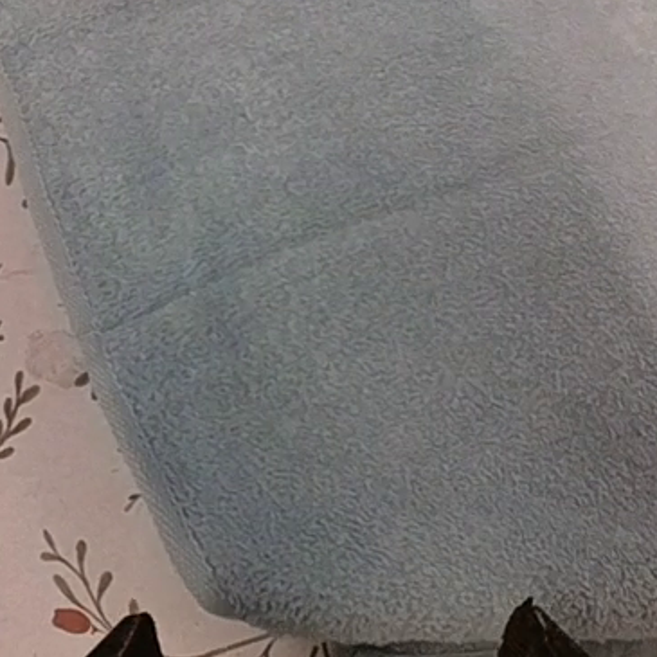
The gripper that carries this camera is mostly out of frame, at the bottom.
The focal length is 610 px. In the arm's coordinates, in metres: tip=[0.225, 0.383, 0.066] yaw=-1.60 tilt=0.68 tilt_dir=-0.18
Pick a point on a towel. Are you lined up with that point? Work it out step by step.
Towel: at (474, 288)
Going straight down, the gripper lands at: (305, 586)
Offset right in the image ~ 0.051 m
Offset up in the image ~ 0.079 m
Image right, in the arm's axes = (cos(yaw), sin(yaw)) = (cos(-1.60), sin(-1.60)) = (-0.029, -1.000)
Image up, in the arm's axes = (-sin(yaw), cos(yaw)) = (1.000, -0.029)
Move = offset right * image right + offset up * image up = 0.051 * (-0.029, -1.000) + 0.079 * (1.000, -0.029) = (0.078, -0.053) m
Goal = tip + move = (0.225, 0.383) + (0.078, -0.053) = (0.303, 0.330) m
Distance to move = sqrt(0.078**2 + (-0.053)**2) = 0.094 m
Lined up (within 0.02 m)? 0.094 >= 0.02, so no
